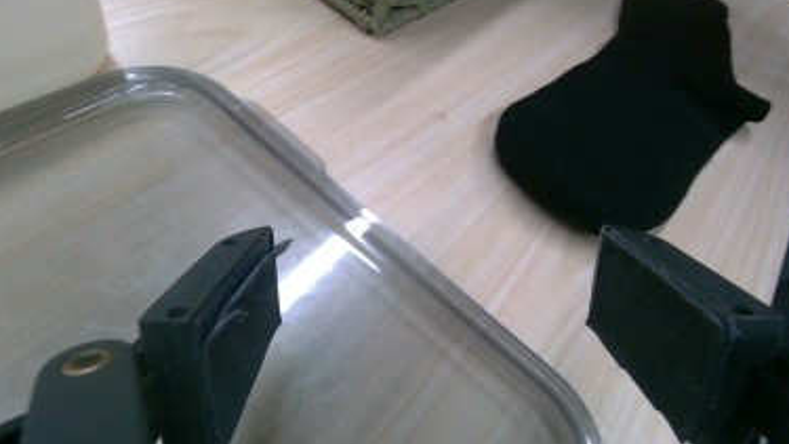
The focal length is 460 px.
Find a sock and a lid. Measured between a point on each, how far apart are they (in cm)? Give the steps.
Sock: at (609, 137), depth ~ 21.0 cm
Lid: at (104, 177), depth ~ 14.3 cm
Difference across the image ~ 19.3 cm
Depth difference = 21.0 - 14.3 = 6.7 cm
Distance = sqrt(difference across the image**2 + depth difference**2) = sqrt(19.3**2 + 6.7**2) = 20.4 cm
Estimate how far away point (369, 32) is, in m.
0.216
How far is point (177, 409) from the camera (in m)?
0.066
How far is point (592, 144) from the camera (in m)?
0.204
